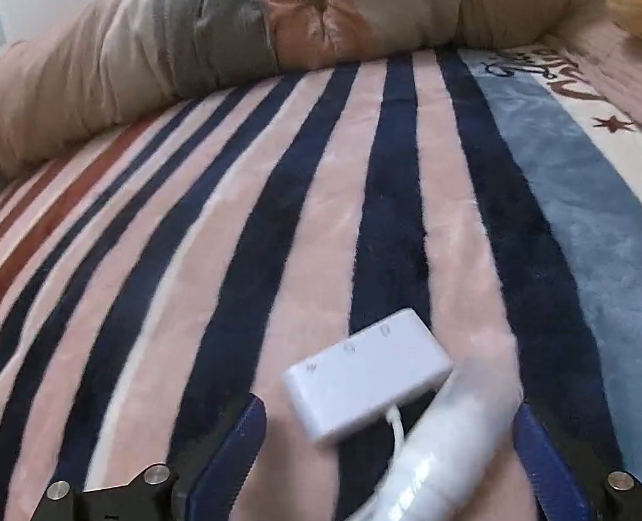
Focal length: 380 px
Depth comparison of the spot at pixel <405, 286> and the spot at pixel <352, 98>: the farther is the spot at pixel <352, 98>.
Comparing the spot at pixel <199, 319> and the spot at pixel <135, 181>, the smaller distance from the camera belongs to the spot at pixel <199, 319>.
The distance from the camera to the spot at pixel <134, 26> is 15 inches.
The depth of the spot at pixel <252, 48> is 17 inches.
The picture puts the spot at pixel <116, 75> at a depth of 17 inches.
